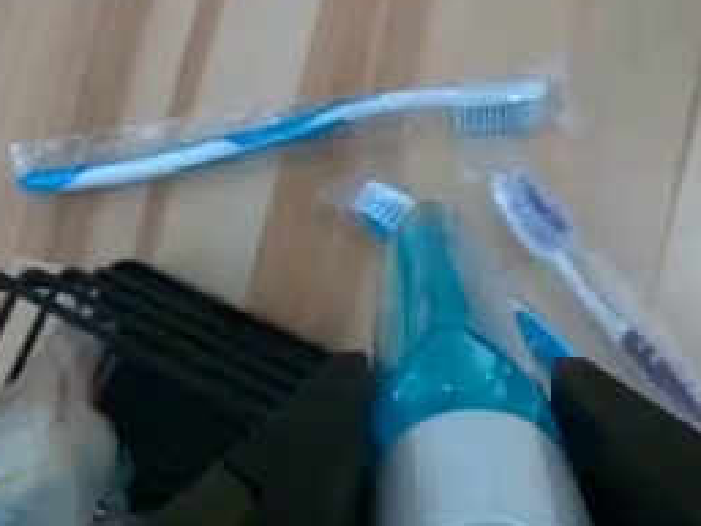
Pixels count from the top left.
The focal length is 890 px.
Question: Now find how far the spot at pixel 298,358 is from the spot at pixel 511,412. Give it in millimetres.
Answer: 203

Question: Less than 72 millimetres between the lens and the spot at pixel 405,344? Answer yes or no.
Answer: no

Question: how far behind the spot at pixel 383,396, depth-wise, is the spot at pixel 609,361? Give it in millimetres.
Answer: 195

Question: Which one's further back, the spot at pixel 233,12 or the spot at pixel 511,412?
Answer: spot at pixel 233,12

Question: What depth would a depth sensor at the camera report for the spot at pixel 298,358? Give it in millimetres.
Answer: 288

